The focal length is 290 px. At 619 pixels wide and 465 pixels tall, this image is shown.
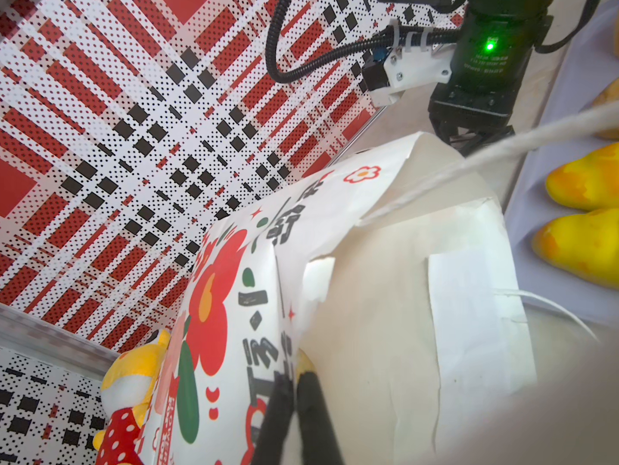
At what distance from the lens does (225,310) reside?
0.133m

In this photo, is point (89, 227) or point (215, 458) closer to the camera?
point (215, 458)

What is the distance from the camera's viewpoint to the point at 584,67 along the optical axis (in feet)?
1.073

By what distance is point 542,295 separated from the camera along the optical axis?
9.19 inches

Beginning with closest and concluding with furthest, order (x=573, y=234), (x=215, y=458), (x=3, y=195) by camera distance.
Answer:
(x=215, y=458) → (x=573, y=234) → (x=3, y=195)

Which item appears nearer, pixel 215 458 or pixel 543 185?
pixel 215 458

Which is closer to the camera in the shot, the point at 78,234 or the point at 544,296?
the point at 544,296

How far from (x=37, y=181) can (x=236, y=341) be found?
0.461 m

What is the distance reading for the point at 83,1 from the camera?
343 mm

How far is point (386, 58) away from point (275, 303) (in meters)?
0.275

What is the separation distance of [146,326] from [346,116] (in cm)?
55.3

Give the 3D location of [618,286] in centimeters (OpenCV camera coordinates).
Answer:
(20.2, 3.3, 19.9)

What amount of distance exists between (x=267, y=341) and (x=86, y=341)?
57.2cm

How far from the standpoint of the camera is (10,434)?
1.182ft

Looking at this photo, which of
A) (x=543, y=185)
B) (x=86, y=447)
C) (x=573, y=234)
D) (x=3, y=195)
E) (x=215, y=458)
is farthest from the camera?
(x=86, y=447)

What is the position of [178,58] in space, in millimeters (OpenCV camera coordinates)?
(-194, -241, 416)

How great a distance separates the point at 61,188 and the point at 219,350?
445 millimetres

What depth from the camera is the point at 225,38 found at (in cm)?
43.4

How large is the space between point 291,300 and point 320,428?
44 mm

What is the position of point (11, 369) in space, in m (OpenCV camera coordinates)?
(-0.440, 0.188, 0.411)

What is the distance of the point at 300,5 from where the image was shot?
1.524 ft

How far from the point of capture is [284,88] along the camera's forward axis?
506 millimetres

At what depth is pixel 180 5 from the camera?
39.1cm
